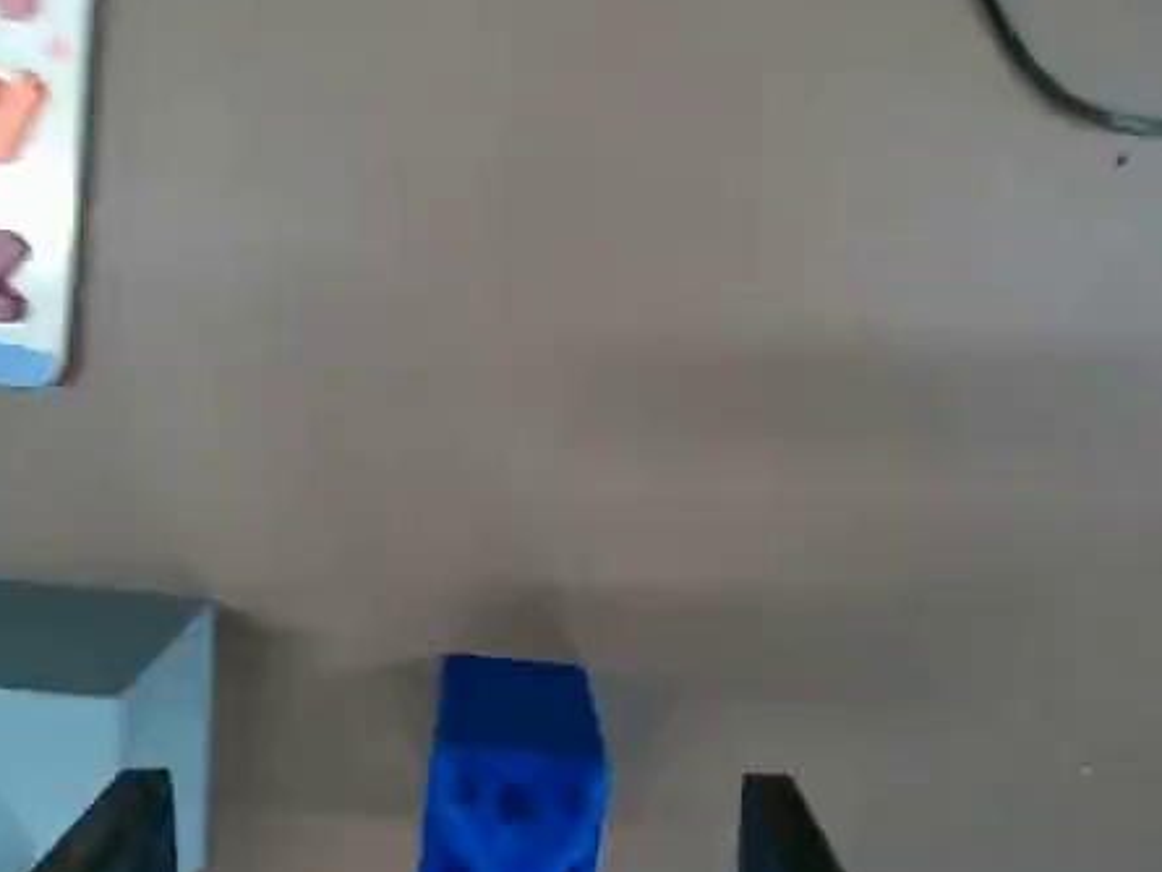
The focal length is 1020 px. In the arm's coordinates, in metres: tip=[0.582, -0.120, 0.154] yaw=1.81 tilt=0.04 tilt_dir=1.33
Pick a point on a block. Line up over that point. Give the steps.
Block: at (520, 774)
Going straight down, the gripper lands at: (481, 554)
Offset right in the image ≈ 0.010 m
Offset up in the image ≈ -0.039 m
Image right, in the arm's axes = (cos(yaw), sin(yaw)) = (cos(1.81), sin(1.81)) = (-0.237, 0.972)
Image up, in the arm's axes = (-sin(yaw), cos(yaw)) = (-0.972, -0.237)
Move = offset right · image right + offset up · image up = 0.010 · (-0.237, 0.972) + (-0.039) · (-0.972, -0.237) = (0.036, 0.019) m
Goal = tip + move = (0.582, -0.120) + (0.036, 0.019) = (0.618, -0.101) m
Distance to move = √(0.036² + 0.019²) = 0.041 m
Already lined up (within 0.02 m)? 0.041 ≥ 0.02, so no
